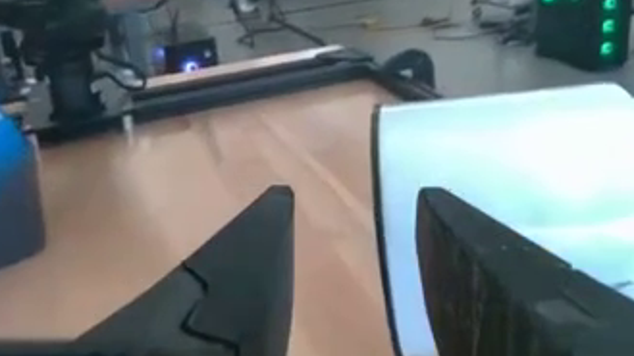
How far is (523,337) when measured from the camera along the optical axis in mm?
71

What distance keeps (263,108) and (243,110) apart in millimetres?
23

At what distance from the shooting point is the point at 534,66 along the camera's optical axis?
3.63 m

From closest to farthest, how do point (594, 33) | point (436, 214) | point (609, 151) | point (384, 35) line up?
point (436, 214) < point (609, 151) < point (594, 33) < point (384, 35)

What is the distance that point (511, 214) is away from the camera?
0.654 ft

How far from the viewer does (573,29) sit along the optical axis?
3545 millimetres

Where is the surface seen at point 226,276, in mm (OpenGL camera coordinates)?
(-10, -11, -73)

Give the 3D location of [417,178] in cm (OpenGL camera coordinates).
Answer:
(3.3, 0.0, -20.9)

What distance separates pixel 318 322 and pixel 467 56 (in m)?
3.72

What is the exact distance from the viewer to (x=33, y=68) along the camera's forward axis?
67.9 cm

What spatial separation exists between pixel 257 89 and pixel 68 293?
401mm

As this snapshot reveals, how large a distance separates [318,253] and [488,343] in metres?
0.37

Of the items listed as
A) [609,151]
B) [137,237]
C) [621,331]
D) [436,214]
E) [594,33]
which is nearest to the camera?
[621,331]

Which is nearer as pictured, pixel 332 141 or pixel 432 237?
pixel 432 237

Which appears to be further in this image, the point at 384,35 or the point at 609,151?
the point at 384,35

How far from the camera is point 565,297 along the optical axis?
0.07 metres

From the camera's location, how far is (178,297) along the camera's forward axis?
0.07 metres

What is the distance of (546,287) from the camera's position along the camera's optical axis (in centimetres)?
7.3

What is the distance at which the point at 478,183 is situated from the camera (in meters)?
0.20

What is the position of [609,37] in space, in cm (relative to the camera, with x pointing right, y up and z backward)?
(158.6, 76.6, -339.2)

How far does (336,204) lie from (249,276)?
43.1 centimetres

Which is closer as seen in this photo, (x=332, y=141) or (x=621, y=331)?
(x=621, y=331)
